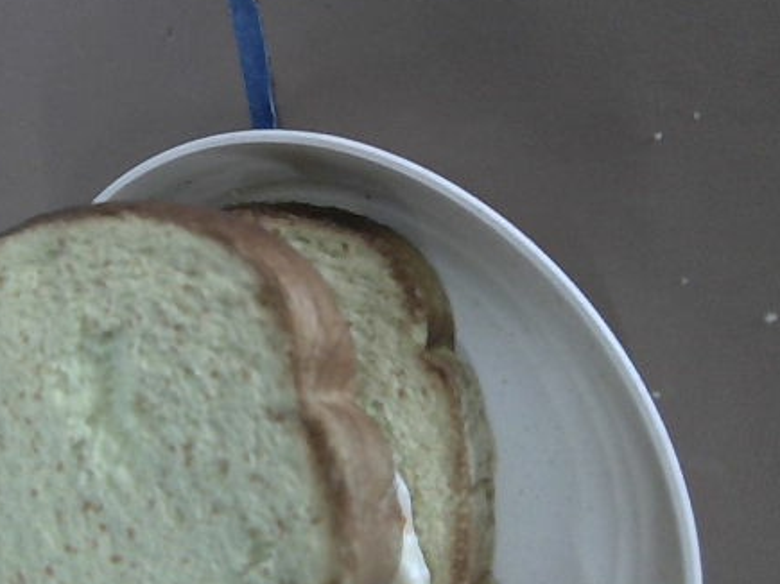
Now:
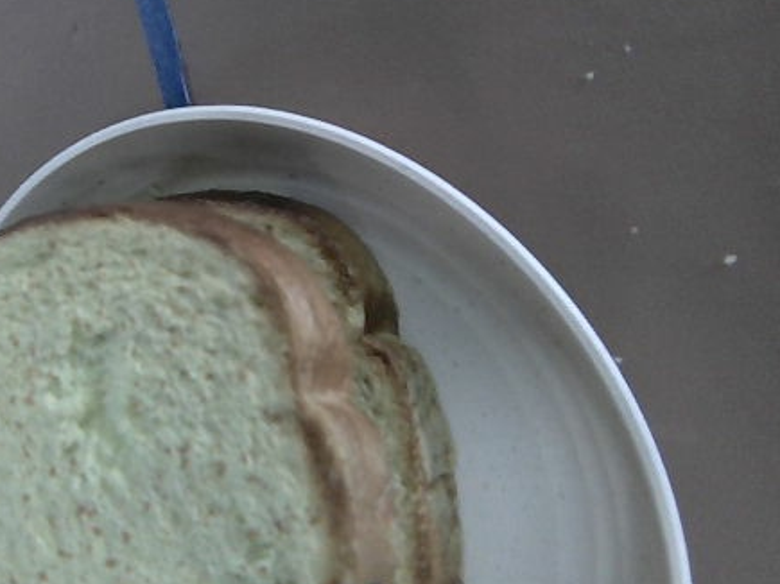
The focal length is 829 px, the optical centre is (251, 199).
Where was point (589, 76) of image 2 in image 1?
[657, 136]
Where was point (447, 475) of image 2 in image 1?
[487, 480]
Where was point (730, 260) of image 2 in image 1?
[771, 319]
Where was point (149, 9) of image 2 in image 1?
[243, 24]
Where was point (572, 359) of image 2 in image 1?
[614, 391]
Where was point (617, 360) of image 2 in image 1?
[654, 396]
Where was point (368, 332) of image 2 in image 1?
[428, 348]
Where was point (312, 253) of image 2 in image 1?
[383, 274]
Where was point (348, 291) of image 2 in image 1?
[414, 311]
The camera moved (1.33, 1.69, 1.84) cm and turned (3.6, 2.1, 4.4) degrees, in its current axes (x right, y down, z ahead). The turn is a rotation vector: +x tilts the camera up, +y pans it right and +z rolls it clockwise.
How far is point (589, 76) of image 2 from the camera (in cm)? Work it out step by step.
Same point in image 1: (657, 136)
Lens distortion: small
Corrected for the turn = (657, 136) rotated by (-3.6, -2.1, -4.4) degrees = (615, 160)
Parallax in y = 160 - 76 = 84 px
Pixels from centre = 160 - 199 = -39 px
Depth = (focal length * move down - pixels from centre * move ahead) / parallax = (829 * 1.69 - (-39) * 1.84) / 84 = (1401.01 - (-71.76)) / 84 = 1472.77 / 84 = 17.5 cm
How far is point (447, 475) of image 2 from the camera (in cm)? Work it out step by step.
Same point in image 1: (487, 480)
Lens distortion: small
Corrected for the turn = (487, 480) rotated by (-3.6, -2.1, -4.4) degrees = (483, 518)
Parallax in y = 518 - 475 = 43 px
Pixels from centre = 518 - 199 = 319 px
Depth = (focal length * move down - pixels from centre * move ahead) / parallax = (829 * 1.69 - 319 * 1.84) / 43 = (1401.01 - 586.96) / 43 = 814.05 / 43 = 18.9 cm
